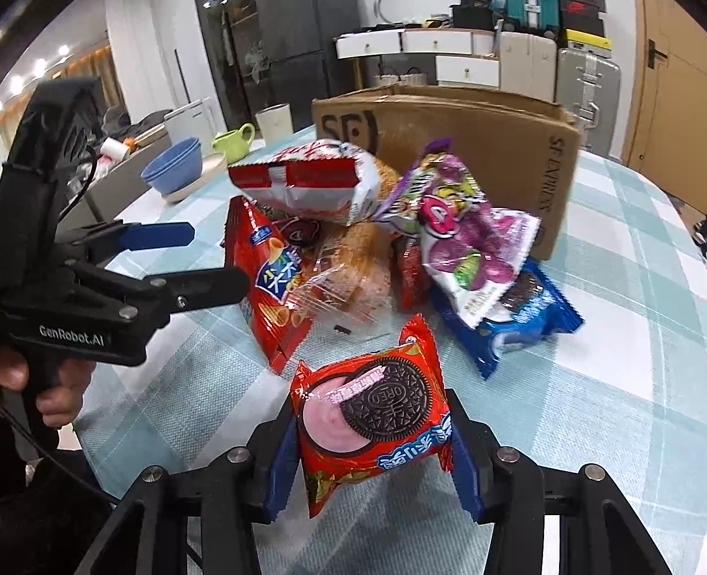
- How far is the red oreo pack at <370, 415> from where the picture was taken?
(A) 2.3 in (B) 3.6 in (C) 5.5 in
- B
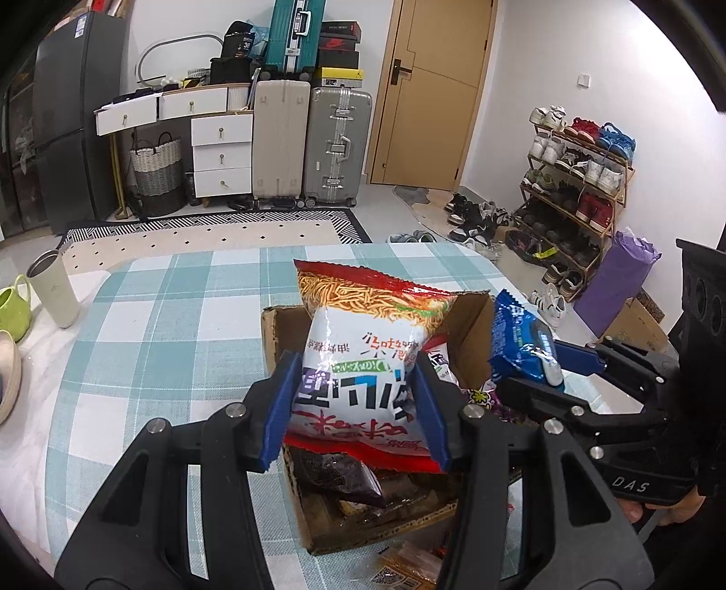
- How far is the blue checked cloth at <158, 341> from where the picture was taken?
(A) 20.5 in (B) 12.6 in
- B
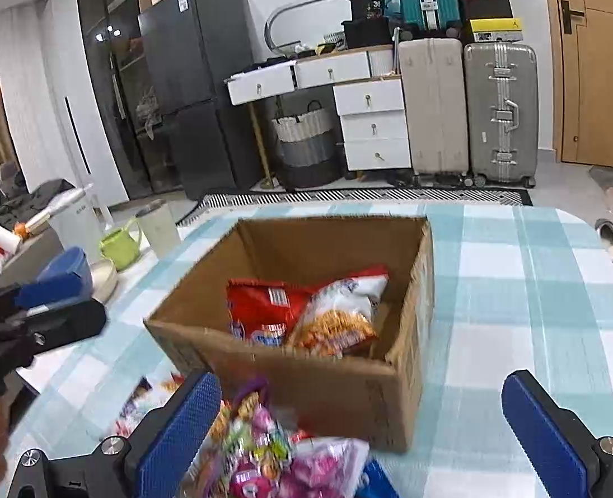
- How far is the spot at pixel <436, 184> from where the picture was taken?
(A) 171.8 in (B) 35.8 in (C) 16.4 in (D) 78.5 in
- D
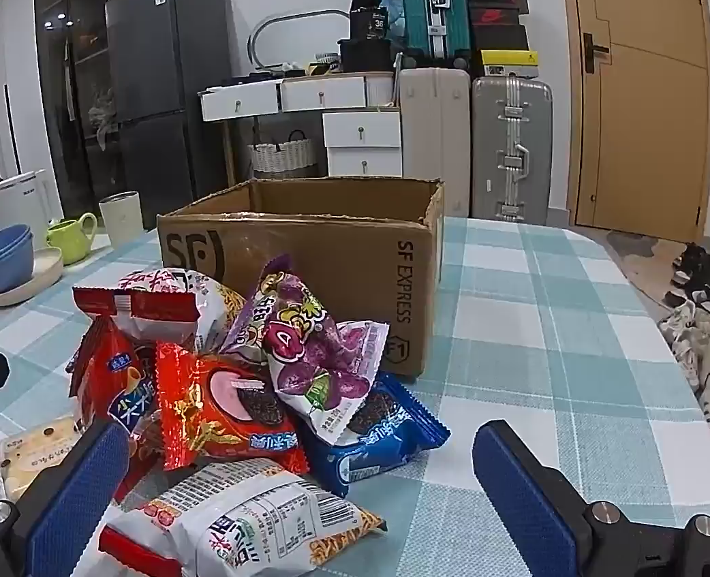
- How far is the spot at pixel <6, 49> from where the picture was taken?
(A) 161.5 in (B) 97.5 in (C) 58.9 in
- B
